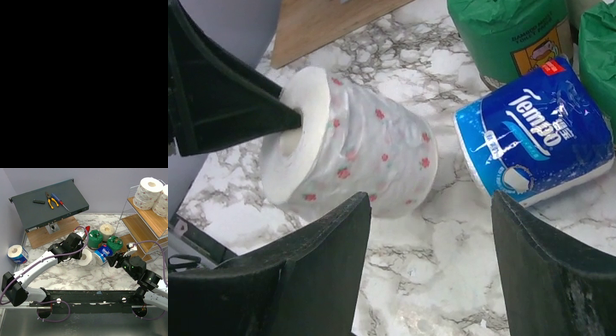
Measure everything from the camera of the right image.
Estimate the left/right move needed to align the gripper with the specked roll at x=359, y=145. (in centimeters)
5.4 cm left

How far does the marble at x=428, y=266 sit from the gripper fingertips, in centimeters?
24.1 cm

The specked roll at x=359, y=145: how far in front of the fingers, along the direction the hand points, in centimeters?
8.2 cm

